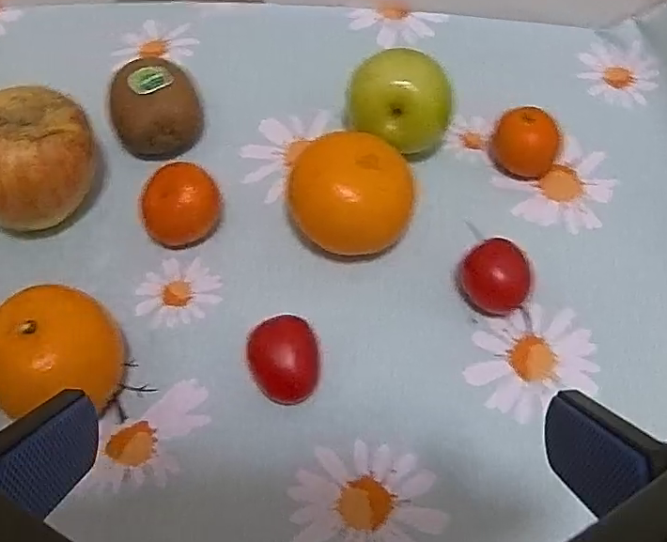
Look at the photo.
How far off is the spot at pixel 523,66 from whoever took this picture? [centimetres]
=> Approximately 40.2 centimetres.
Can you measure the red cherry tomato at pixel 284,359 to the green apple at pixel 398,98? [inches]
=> Best guess: 5.5 inches.
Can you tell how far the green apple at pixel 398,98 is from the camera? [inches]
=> The green apple at pixel 398,98 sits about 13.0 inches away.
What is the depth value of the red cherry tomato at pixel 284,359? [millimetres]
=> Approximately 277 millimetres.
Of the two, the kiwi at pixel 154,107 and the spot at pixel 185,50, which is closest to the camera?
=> The kiwi at pixel 154,107, I think.
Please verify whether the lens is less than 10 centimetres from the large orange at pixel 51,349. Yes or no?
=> no
